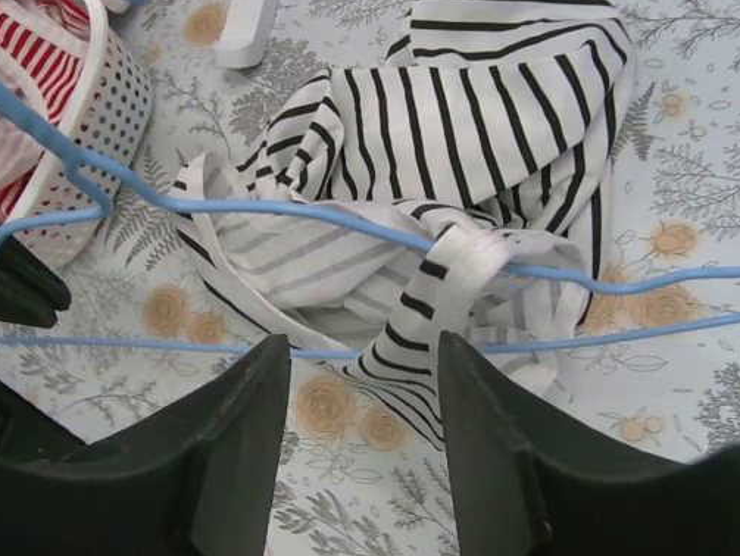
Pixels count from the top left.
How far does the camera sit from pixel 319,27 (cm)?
Its depth is about 43.1 cm.
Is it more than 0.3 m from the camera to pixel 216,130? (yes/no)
Yes.
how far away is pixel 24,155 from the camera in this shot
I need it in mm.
Depth: 405 mm.
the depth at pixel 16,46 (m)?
Roughly 0.420 m from the viewpoint.
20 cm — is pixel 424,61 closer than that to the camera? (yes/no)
No.
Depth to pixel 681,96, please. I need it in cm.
Roughly 33.1 cm.
